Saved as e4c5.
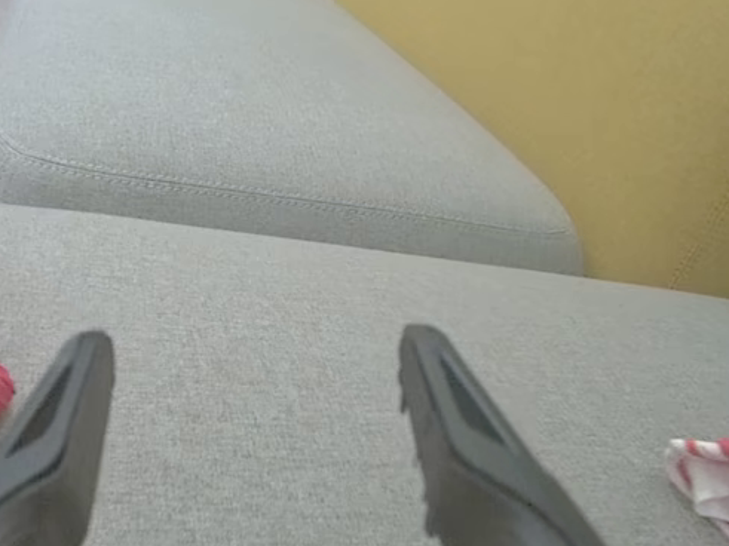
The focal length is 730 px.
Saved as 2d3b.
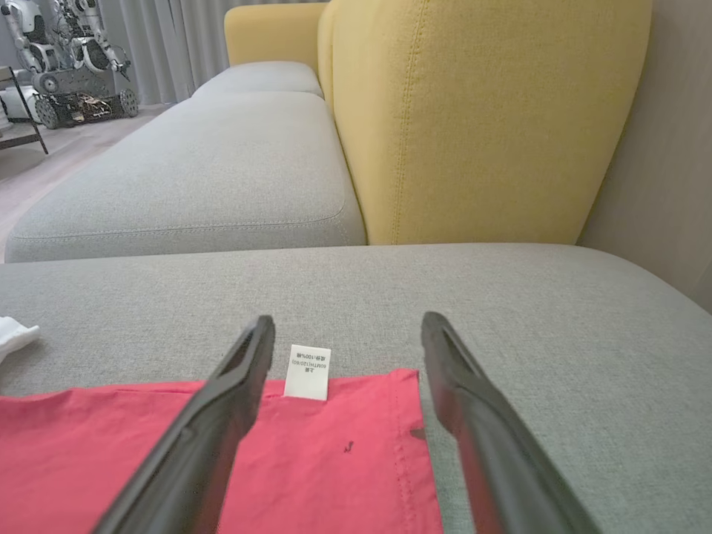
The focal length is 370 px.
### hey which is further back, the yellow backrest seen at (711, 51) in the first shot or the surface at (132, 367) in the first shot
The yellow backrest seen at (711, 51) in the first shot.

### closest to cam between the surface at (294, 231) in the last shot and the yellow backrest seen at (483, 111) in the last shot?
The yellow backrest seen at (483, 111) in the last shot.

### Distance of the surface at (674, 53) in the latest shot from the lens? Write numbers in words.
Forty-three centimetres.

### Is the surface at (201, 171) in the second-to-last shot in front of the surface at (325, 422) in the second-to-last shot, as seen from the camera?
No.

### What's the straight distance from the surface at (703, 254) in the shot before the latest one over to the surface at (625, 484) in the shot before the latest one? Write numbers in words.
Forty-five centimetres.

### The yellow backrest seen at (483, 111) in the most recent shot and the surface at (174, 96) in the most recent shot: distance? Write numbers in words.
Three hundred sixty-two centimetres.

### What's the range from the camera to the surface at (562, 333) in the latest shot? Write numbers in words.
Twenty-eight centimetres.

